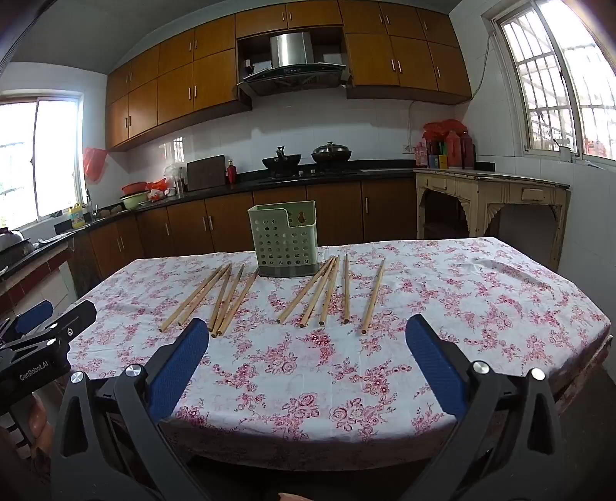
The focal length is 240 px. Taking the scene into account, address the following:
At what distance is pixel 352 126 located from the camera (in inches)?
76.54

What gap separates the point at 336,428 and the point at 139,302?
0.465 meters

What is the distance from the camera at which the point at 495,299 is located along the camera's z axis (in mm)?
310

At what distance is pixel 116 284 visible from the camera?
50.7 cm

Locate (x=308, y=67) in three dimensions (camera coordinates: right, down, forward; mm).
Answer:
(8, -1370, 1398)

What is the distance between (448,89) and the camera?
55.89 inches

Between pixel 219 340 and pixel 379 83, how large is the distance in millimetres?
1976

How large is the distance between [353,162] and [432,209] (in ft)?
2.850

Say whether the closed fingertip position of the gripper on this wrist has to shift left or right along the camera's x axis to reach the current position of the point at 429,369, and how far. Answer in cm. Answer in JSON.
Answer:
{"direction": "right", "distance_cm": 4.9}

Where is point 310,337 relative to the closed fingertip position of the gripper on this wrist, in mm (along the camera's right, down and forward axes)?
(2, 82, 179)

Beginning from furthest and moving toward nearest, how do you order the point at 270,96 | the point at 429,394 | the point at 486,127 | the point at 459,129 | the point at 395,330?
the point at 270,96 → the point at 459,129 → the point at 486,127 → the point at 395,330 → the point at 429,394

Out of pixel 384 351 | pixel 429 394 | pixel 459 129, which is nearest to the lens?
pixel 429 394

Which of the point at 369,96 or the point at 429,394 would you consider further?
the point at 369,96

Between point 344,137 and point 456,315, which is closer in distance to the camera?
point 456,315

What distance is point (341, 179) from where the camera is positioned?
1568 mm

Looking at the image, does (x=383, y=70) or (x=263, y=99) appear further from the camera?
(x=263, y=99)

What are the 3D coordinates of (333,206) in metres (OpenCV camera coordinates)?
(0.179, -0.307, 1.635)

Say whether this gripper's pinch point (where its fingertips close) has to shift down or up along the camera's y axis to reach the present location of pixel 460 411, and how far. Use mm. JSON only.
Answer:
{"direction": "down", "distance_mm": 16}

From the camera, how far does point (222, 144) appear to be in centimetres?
204.4

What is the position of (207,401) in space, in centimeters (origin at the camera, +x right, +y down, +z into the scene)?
(-11.1, 16.7, 20.6)

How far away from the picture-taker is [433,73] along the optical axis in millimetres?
1379

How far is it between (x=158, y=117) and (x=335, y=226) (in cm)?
188.0

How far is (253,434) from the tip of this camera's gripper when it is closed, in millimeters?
155

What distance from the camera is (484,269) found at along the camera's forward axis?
41.7cm

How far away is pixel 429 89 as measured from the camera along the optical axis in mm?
1449

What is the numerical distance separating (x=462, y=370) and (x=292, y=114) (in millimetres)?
2282

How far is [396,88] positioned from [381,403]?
2.088 meters
